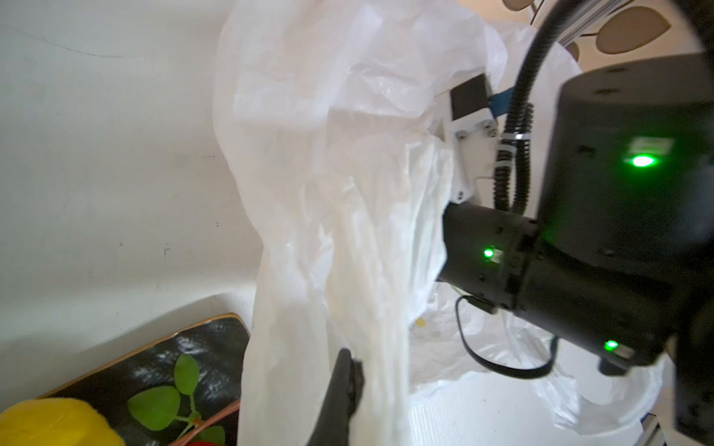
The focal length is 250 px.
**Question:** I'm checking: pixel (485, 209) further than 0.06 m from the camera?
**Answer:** yep

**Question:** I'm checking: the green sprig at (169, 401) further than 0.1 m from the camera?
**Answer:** yep

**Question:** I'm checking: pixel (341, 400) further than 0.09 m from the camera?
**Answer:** nope

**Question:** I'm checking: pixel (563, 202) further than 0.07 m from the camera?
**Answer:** yep

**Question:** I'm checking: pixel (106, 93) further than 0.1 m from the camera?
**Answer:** yep

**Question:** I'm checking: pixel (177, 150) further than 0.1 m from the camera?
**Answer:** yep

